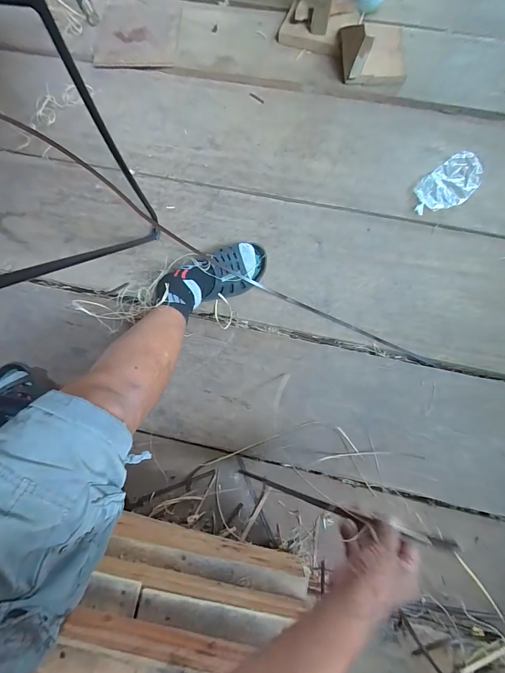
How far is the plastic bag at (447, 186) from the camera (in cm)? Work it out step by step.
Endpoints: (414, 212), (481, 163)
True size: about 19.1 cm
Size in pixels = sqrt((481 - 414)^2 + (212 - 163)^2) = 83 px
Focal length: about 320 px
Distance = focal length * true size / size in pixels = 320 * 19.1 / 83 = 73.6 cm
